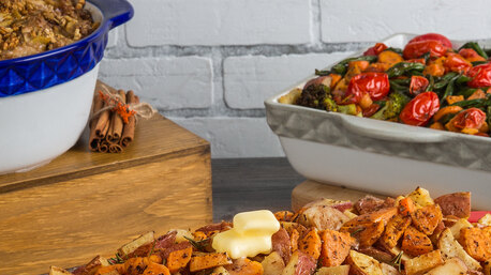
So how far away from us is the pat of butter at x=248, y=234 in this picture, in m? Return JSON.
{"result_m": 0.90}

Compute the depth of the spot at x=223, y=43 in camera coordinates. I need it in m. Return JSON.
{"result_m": 1.60}

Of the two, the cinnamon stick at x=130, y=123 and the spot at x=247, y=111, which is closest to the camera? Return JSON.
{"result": "cinnamon stick at x=130, y=123"}

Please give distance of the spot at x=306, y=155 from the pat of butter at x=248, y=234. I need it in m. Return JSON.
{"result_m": 0.39}

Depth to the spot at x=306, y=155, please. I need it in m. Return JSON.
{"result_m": 1.28}

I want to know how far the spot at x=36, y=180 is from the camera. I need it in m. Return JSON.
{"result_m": 1.15}

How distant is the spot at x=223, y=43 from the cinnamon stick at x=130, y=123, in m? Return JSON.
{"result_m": 0.39}

